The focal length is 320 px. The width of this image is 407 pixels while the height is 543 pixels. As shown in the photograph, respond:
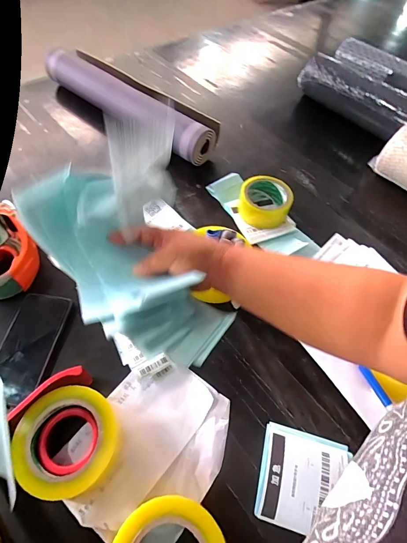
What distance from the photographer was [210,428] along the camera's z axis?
1.384 feet

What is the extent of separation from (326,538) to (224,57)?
1148mm

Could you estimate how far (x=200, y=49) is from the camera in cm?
103.6

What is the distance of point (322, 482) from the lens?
1.255 feet

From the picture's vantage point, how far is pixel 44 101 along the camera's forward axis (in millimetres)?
815

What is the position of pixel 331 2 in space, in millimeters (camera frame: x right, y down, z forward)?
(495, -1041, 1248)

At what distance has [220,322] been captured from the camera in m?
0.383

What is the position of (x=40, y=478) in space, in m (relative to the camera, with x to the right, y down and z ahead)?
(-0.177, 0.226, 0.351)

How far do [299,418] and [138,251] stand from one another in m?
0.310

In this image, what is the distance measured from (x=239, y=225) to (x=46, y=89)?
25.74 inches

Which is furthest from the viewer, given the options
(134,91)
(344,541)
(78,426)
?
(134,91)

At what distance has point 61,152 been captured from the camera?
0.716 meters

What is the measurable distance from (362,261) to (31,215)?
52.9cm

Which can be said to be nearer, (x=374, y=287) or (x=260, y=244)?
(x=374, y=287)

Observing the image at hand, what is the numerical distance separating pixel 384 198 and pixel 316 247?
21.2cm

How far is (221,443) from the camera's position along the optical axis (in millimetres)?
411

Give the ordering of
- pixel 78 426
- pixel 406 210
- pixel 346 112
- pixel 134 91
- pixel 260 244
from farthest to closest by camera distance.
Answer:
pixel 346 112
pixel 134 91
pixel 406 210
pixel 260 244
pixel 78 426

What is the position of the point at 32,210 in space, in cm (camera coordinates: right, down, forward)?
(-19.7, -7.1, 37.1)

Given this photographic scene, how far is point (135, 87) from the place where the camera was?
0.738 m

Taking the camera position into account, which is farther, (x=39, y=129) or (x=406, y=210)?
(x=39, y=129)

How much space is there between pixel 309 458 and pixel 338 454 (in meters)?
0.039

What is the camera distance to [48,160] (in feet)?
2.288

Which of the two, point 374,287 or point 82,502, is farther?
point 82,502
